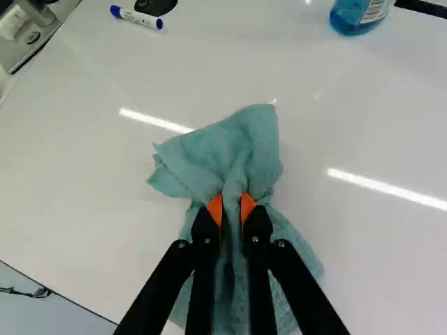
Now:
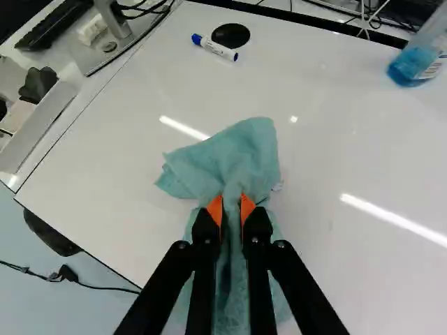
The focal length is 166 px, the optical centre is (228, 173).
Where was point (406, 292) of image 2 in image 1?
[357, 263]
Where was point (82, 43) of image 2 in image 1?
[4, 38]
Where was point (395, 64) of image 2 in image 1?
[336, 10]
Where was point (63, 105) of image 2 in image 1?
out of view
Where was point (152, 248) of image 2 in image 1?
[71, 253]
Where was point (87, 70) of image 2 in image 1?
[10, 65]
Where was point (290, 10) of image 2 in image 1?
out of view
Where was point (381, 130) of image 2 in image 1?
[324, 87]
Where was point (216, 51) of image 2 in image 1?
[137, 21]
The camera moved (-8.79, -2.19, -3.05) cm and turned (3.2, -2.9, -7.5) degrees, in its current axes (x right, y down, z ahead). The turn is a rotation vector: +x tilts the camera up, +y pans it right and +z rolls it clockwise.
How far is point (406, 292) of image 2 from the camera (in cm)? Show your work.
Match in image 1: (357, 263)
Lens distortion: too large to triangulate
Depth ≈ 19.8 cm
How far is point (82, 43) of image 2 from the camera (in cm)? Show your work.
Match in image 1: (4, 38)
Lens distortion: too large to triangulate
Depth ≈ 47.6 cm
